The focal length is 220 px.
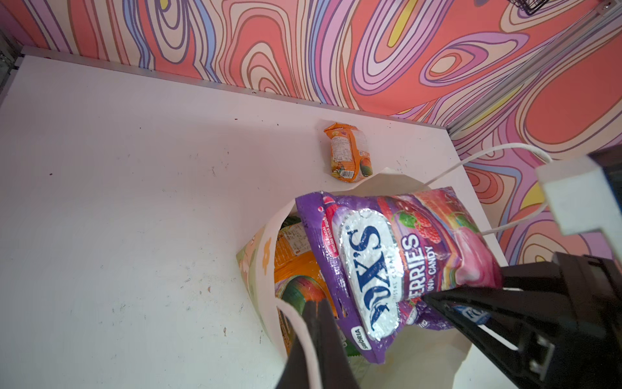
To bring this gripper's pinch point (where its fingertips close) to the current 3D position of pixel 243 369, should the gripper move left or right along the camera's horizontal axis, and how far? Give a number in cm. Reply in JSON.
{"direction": "left", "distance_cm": 10.3}

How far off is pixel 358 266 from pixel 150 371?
338 mm

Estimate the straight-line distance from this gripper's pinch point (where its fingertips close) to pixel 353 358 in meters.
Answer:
0.216

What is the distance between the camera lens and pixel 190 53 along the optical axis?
0.474 meters

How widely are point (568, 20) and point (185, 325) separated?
1.049m

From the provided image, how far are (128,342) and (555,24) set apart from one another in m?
1.080

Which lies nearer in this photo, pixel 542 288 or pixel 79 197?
pixel 542 288

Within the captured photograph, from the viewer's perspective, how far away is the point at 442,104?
0.754 m

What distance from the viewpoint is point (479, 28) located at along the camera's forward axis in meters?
0.540

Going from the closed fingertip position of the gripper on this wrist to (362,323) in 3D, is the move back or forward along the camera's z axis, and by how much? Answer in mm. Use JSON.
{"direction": "forward", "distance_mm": 55}

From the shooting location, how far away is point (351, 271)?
0.141m

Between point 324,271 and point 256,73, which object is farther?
point 256,73

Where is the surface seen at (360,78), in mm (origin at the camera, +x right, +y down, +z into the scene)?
(131, -293, 606)

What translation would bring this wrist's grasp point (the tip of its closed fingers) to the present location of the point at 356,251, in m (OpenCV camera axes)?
(0.029, -0.015, 0.047)

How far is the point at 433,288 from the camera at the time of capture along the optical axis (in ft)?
0.504

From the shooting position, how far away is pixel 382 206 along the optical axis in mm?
152

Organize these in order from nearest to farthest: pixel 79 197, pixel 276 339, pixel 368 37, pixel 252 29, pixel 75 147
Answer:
pixel 276 339 < pixel 79 197 < pixel 75 147 < pixel 252 29 < pixel 368 37

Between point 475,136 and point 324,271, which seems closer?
point 324,271

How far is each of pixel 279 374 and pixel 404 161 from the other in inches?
22.72

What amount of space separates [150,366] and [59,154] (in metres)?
0.337

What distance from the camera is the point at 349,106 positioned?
2.251 feet

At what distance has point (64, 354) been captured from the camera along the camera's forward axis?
10.56 inches

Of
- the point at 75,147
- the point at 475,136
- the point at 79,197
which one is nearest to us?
the point at 79,197

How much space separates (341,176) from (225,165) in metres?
0.256

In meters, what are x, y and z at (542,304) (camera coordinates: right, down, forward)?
(0.135, 0.062, 0.128)

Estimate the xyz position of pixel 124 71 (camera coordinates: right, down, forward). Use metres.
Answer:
(-0.396, -0.234, 0.455)

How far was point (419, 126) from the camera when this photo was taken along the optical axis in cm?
76.3
